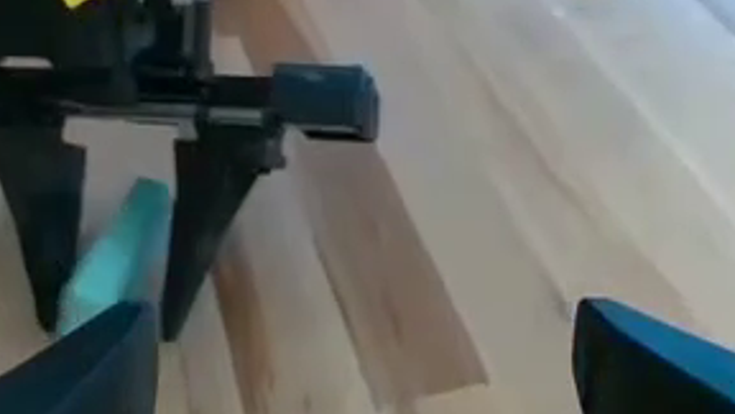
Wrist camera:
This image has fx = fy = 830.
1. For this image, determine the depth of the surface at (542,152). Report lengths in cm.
About 39.1 centimeters.
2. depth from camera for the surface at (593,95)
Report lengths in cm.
About 42.4 centimeters.
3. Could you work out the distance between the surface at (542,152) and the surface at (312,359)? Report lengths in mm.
About 157 millimeters.
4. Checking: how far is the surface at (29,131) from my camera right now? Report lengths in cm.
About 28.7 centimeters.
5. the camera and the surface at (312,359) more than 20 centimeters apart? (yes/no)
Yes.
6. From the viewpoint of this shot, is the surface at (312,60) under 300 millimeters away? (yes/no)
No.
